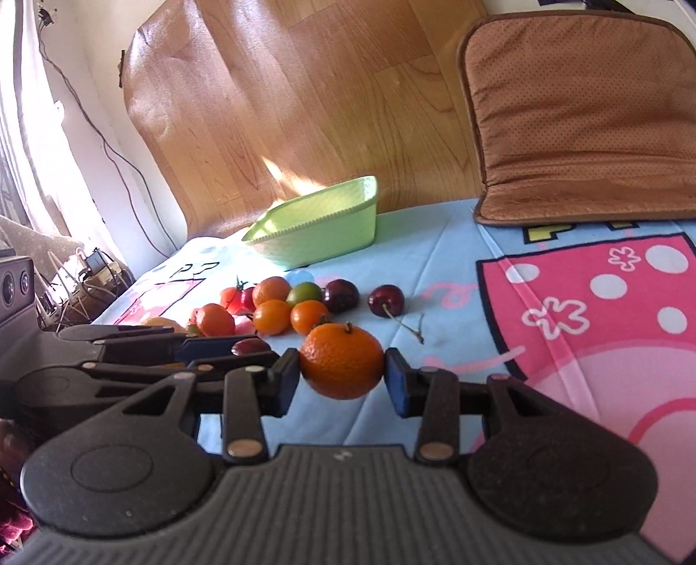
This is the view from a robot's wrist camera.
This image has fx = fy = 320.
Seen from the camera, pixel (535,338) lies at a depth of 16.2 centimeters.
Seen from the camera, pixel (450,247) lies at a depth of 29.4 centimeters.
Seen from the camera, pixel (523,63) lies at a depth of 28.0 centimeters.
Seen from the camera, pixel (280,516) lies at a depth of 3.9 centimeters.
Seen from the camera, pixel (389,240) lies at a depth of 36.2 centimeters.
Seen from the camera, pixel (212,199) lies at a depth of 68.4 centimeters.
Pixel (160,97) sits 54.7 centimeters from the camera.
